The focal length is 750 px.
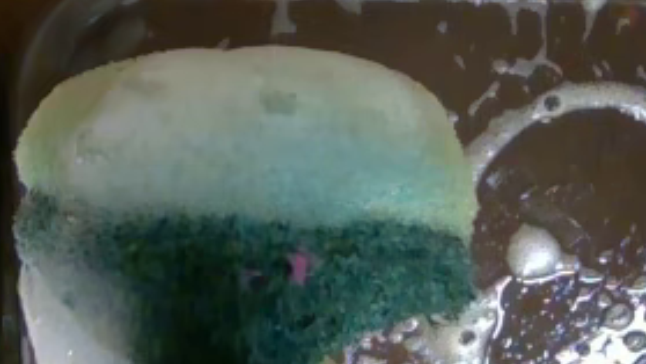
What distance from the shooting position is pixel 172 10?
230 millimetres

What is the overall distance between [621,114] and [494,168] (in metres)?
0.05

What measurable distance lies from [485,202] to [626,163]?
52 millimetres

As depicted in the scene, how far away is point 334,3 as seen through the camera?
240 millimetres

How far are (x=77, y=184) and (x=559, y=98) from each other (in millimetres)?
217

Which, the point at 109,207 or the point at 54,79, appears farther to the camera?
the point at 54,79

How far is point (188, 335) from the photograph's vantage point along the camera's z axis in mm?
74

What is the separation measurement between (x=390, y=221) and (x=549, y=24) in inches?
7.73

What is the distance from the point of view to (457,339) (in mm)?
291

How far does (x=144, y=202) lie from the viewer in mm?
76

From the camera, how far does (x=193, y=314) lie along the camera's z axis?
0.242 ft

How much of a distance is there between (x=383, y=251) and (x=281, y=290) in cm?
1.1

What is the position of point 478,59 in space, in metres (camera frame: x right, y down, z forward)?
(0.051, -0.041, 0.255)

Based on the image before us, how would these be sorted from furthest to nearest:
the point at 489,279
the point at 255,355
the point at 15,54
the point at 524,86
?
the point at 489,279 → the point at 524,86 → the point at 15,54 → the point at 255,355

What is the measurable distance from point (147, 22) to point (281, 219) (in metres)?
0.17

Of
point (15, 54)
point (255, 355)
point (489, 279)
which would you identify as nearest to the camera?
point (255, 355)

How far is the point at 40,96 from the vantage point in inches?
9.07

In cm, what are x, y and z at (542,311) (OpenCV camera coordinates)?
(7.9, 4.7, 29.4)

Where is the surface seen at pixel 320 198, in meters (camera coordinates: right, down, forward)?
(0.000, 0.002, 0.078)

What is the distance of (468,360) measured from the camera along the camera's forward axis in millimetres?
295

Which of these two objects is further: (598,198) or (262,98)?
(598,198)

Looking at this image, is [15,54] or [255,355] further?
[15,54]

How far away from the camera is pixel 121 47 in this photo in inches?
9.12
